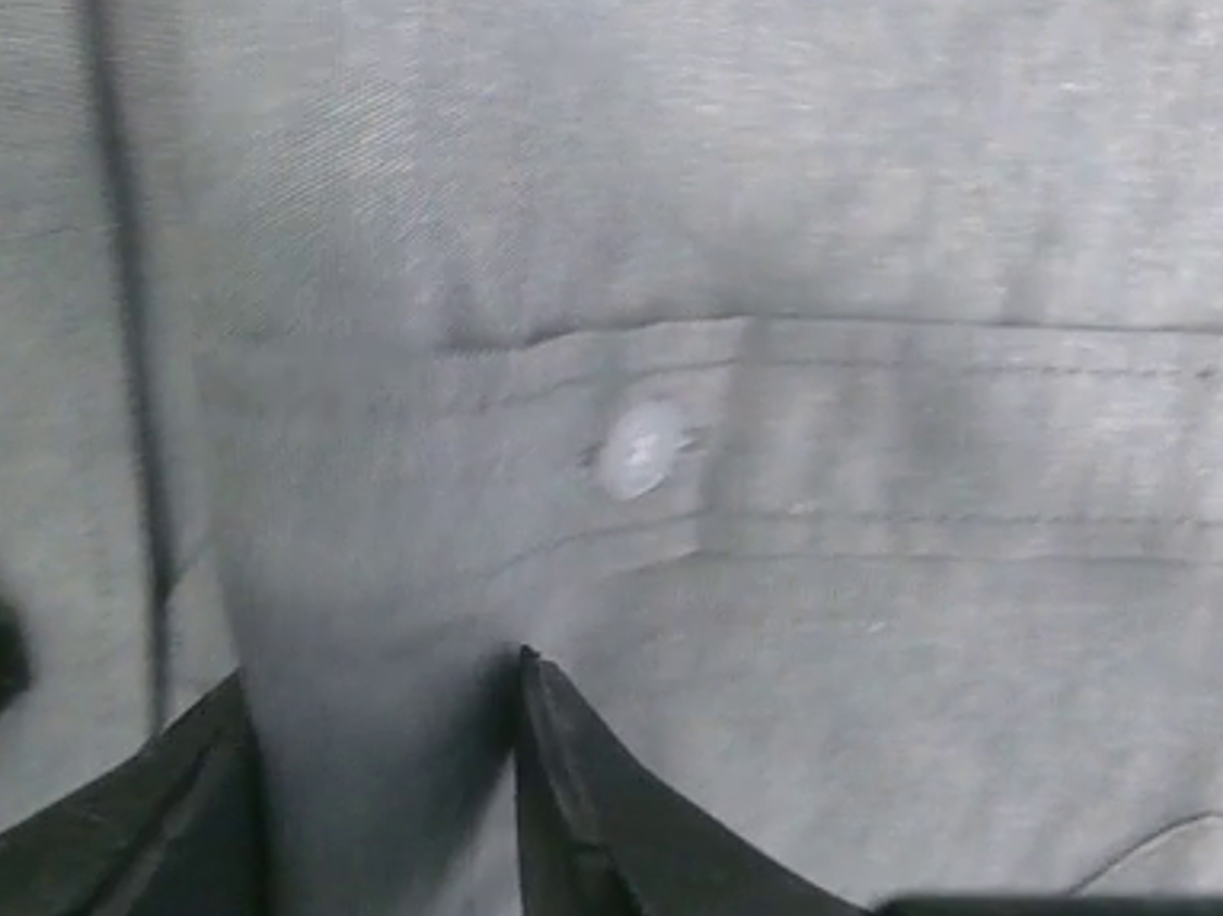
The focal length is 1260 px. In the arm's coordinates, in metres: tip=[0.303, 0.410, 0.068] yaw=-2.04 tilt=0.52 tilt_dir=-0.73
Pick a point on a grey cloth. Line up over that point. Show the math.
Grey cloth: at (962, 138)
Where the gripper would land: (398, 688)
Gap right in the image ≈ 0.069 m
Gap up in the image ≈ 0.061 m
Image right, in the arm's axes = (cos(yaw), sin(yaw)) = (cos(-2.04), sin(-2.04)) = (-0.452, -0.892)
Image up, in the arm's axes = (-sin(yaw), cos(yaw)) = (0.892, -0.452)
Move = gap right * image right + gap up * image up = 0.069 * (-0.452, -0.892) + 0.061 * (0.892, -0.452) = (0.023, -0.089) m
Target = tip + move = (0.303, 0.410) + (0.023, -0.089) = (0.326, 0.321) m
Length of the move = sqrt(0.023^2 + (-0.089)^2) = 0.092 m
Lined up to begin with (within 0.02 m)? 0.092 >= 0.02, so no
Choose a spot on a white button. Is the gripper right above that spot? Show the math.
White button: at (643, 451)
Where the gripper would land: (398, 688)
Gap right in the image ≈ 0.032 m
Gap up in the image ≈ 0.024 m
Image right, in the arm's axes = (cos(yaw), sin(yaw)) = (cos(-2.04), sin(-2.04)) = (-0.452, -0.892)
Image up, in the arm's axes = (-sin(yaw), cos(yaw)) = (0.892, -0.452)
Move = gap right * image right + gap up * image up = 0.032 * (-0.452, -0.892) + 0.024 * (0.892, -0.452) = (0.007, -0.039) m
Target = tip + move = (0.303, 0.410) + (0.007, -0.039) = (0.310, 0.371) m
Length of the move = sqrt(0.007^2 + (-0.039)^2) = 0.040 m
Lined up (within 0.02 m)? 0.040 >= 0.02, so no
